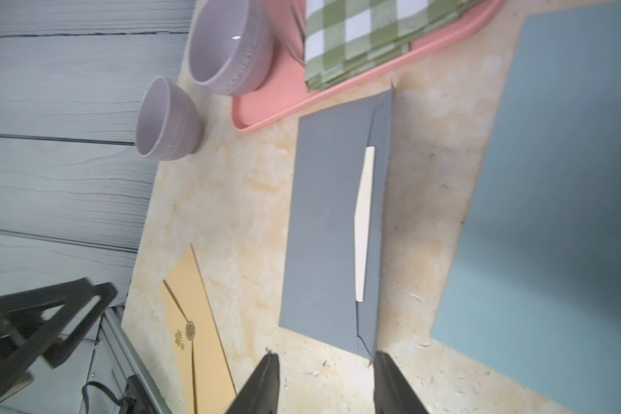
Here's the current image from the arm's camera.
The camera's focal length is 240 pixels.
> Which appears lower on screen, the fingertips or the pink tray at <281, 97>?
the fingertips
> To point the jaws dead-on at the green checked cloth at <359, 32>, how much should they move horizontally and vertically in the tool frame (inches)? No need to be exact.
1 inch right, 5 inches up
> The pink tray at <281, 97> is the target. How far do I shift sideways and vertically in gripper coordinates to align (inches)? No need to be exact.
2 inches left, 3 inches up
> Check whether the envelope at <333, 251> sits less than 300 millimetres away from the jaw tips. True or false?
true
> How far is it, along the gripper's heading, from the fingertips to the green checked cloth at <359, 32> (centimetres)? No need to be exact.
20 centimetres
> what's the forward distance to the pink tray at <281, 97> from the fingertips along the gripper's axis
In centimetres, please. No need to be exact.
25 centimetres
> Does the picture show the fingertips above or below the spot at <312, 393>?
above
